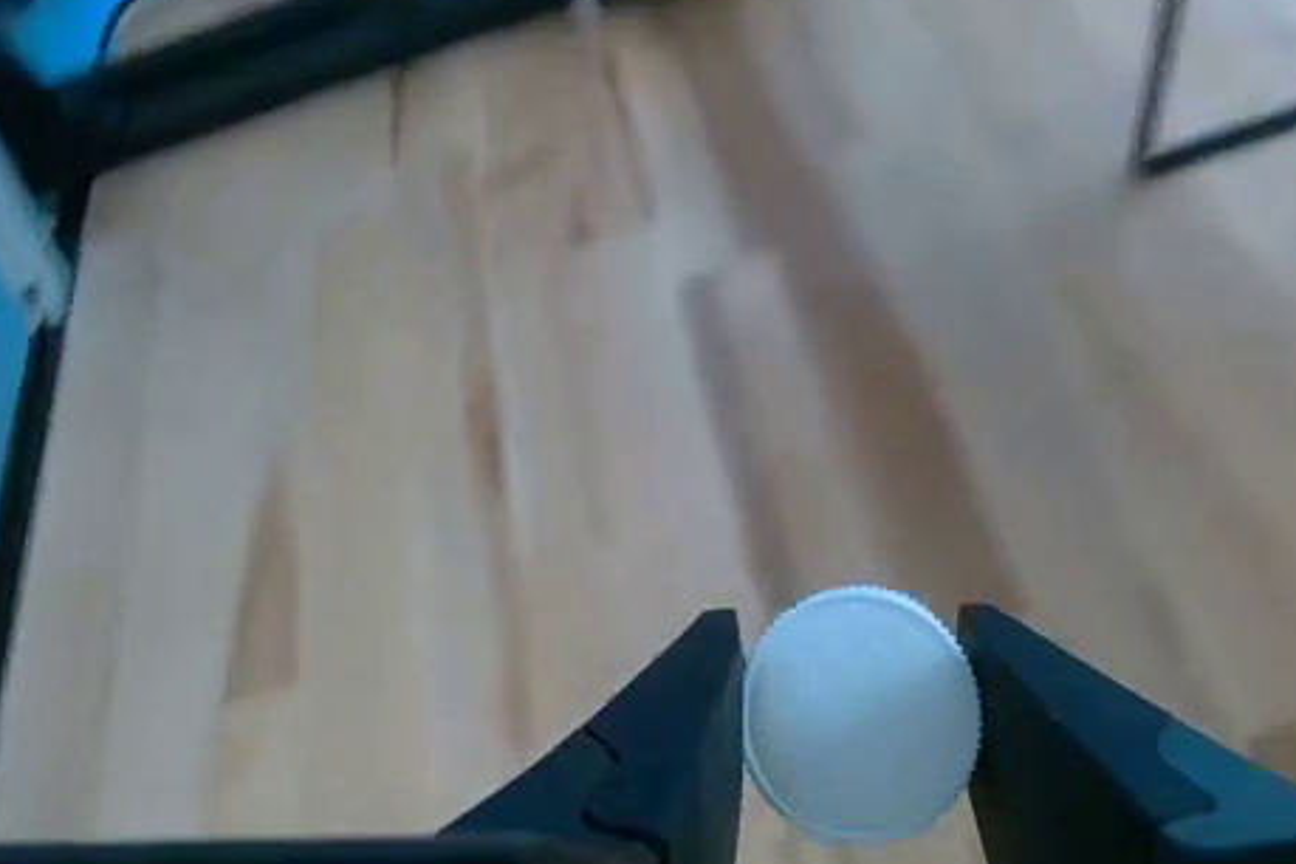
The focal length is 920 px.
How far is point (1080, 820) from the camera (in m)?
0.070
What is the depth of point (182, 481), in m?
0.407
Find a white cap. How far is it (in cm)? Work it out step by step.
Position in the image: (859, 687)
Edges: (861, 588), (861, 840)
Span in pixels = 840 - 588 = 252 px
True span ~ 2.6 cm
Depth = focal length * true span / span in pixels = 920 * 2.6 / 252 = 9.5 cm
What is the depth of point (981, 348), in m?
0.358
